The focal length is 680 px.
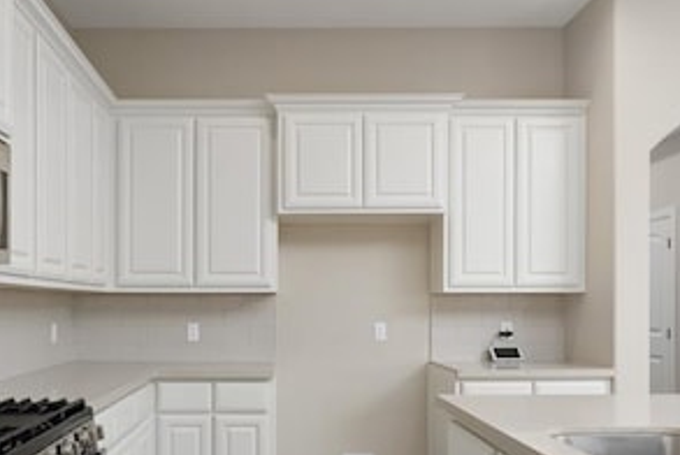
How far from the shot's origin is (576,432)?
6.10 feet

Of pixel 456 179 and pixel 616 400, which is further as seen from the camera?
pixel 456 179

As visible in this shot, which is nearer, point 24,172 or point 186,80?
point 24,172

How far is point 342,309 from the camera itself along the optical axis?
4417mm

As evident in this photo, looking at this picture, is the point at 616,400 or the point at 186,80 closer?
the point at 616,400

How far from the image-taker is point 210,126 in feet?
13.3

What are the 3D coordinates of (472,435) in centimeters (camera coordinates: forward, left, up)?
(220, -42, -68)

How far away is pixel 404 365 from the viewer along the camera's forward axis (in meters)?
4.40

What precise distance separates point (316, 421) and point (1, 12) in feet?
9.93

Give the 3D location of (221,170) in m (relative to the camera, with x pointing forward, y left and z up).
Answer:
(4.04, 0.71, 0.32)

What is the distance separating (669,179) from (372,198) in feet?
12.9

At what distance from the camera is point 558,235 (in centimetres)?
422

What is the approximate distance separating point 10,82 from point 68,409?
1.10 metres

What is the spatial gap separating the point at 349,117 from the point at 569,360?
6.66ft

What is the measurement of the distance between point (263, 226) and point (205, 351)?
36.2 inches

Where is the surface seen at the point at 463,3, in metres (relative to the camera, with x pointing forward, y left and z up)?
(4.30, -0.70, 1.30)

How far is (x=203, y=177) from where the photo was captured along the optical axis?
13.2 feet

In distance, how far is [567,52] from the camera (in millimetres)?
4678

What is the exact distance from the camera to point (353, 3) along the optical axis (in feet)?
13.9

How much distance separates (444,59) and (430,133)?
2.48 ft

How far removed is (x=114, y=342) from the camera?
165 inches
